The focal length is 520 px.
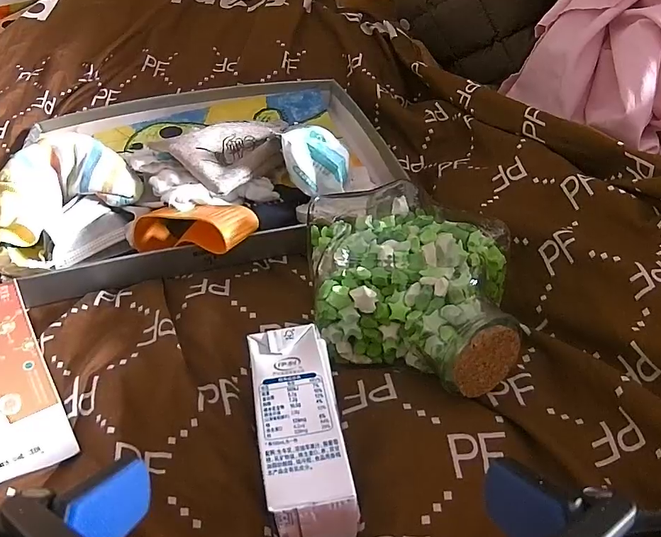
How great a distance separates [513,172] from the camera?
415 millimetres

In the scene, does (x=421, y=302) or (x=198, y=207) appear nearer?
(x=421, y=302)

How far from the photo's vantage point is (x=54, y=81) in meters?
0.547

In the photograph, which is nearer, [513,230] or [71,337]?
[71,337]

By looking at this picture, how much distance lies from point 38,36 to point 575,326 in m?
0.718

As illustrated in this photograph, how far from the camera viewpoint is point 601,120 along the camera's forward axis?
1.348 ft

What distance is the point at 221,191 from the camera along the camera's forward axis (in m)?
0.397

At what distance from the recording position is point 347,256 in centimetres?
32.9

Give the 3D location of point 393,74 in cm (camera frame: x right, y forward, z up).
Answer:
(8.0, 63.6, 24.7)

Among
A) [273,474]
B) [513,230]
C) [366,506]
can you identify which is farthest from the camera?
[513,230]

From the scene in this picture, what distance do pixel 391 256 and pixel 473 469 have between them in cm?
13.5

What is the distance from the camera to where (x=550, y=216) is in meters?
0.378

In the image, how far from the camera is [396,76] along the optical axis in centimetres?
63.7

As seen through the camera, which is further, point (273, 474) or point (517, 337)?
point (517, 337)

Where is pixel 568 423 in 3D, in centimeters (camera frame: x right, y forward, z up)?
(13.2, 26.0, -8.2)

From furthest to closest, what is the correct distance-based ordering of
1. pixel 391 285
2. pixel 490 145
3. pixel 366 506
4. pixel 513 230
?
pixel 490 145 → pixel 513 230 → pixel 391 285 → pixel 366 506

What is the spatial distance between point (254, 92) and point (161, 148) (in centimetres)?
19.7

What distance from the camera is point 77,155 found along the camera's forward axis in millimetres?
402

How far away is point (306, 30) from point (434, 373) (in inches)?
20.19

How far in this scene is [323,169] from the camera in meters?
0.432

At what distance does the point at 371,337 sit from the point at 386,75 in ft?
1.401

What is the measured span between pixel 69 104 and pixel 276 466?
0.525 m

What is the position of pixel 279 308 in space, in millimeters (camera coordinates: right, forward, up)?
(-35, 364, -27)
